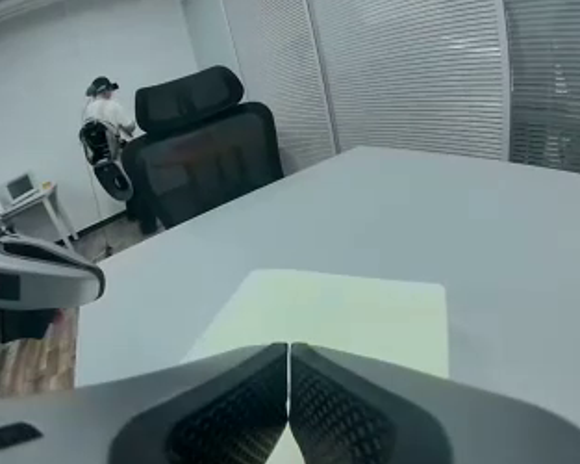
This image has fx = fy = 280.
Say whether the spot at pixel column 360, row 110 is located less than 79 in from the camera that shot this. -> yes
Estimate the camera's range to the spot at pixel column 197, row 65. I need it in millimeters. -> 3245 mm
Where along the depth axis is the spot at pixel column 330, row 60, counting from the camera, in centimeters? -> 153.9 cm
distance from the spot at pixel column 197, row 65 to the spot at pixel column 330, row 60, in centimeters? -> 251.7 cm
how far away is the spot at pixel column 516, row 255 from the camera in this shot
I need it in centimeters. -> 35.0 cm
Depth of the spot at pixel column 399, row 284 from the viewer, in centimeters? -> 29.8 cm
